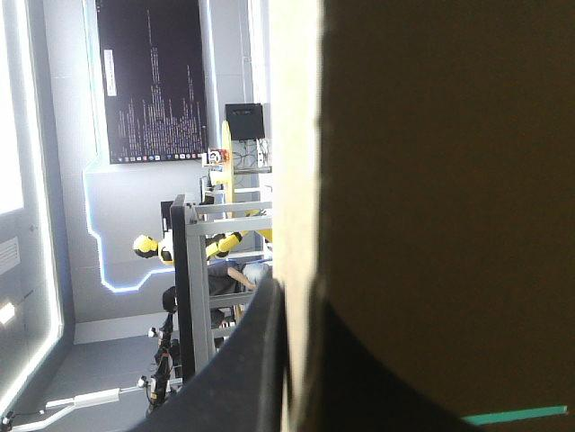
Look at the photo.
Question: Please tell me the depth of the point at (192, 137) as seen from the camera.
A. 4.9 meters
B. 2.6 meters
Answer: A

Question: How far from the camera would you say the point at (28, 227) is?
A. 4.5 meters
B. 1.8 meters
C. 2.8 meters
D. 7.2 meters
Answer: A

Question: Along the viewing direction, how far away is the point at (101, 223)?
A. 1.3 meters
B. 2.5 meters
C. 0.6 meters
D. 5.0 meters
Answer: D

